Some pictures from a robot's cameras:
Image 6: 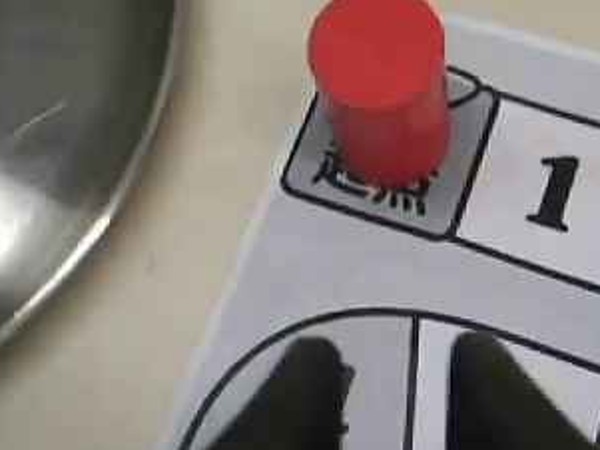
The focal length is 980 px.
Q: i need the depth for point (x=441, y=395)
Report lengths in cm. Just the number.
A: 26.0
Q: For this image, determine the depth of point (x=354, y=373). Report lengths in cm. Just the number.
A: 26.6
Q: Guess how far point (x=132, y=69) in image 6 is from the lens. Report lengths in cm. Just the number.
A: 29.7
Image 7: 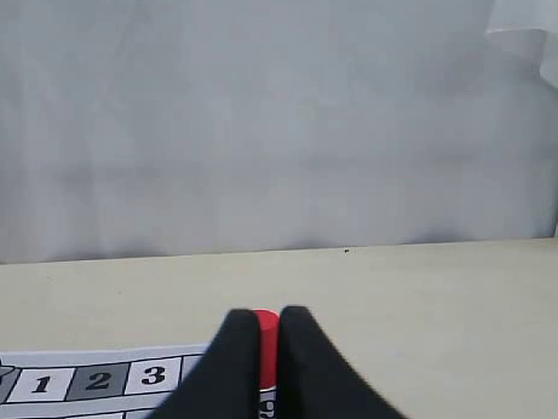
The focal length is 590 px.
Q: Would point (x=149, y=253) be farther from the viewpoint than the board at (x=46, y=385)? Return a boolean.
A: True
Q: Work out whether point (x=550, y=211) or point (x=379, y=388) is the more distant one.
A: point (x=550, y=211)
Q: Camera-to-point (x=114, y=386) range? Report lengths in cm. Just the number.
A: 48.9
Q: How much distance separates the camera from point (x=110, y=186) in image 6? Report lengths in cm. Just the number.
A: 28.1
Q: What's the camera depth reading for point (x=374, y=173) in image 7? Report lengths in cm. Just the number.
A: 72.2
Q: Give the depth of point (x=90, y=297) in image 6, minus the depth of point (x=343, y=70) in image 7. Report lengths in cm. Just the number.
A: -38.9
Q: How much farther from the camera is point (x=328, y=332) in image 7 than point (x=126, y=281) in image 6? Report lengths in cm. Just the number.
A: 27.8
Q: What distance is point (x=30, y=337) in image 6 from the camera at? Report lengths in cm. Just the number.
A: 28.3
